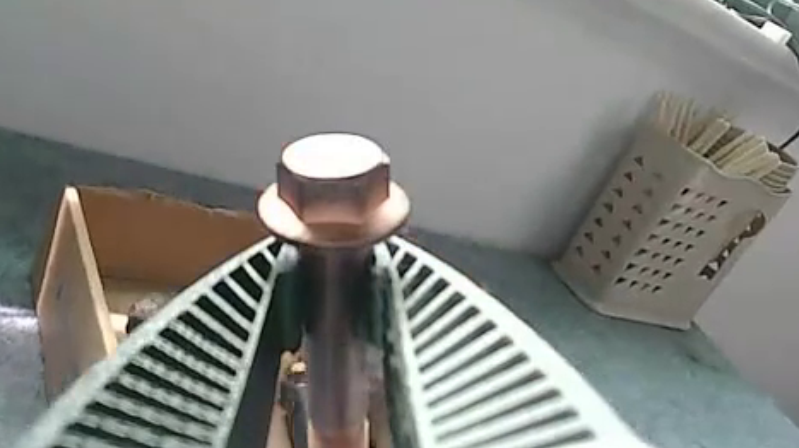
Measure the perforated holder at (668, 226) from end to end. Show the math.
Physical span ≈ 15.4 cm
Edges: (617, 315), (712, 165)
Apparent span = sqrt((712 - 617)^2 + (315 - 165)^2) = 178 px
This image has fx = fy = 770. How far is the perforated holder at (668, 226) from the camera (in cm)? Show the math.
Distance = focal length * physical span / apparent span = 770 * 15.4 / 178 = 66.6 cm
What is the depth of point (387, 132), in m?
0.58
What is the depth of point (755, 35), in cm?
65.5
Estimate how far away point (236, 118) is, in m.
0.52
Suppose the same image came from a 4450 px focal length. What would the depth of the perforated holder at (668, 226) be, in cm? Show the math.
Distance = focal length * physical span / apparent span = 4450 * 15.4 / 178 = 385.0 cm
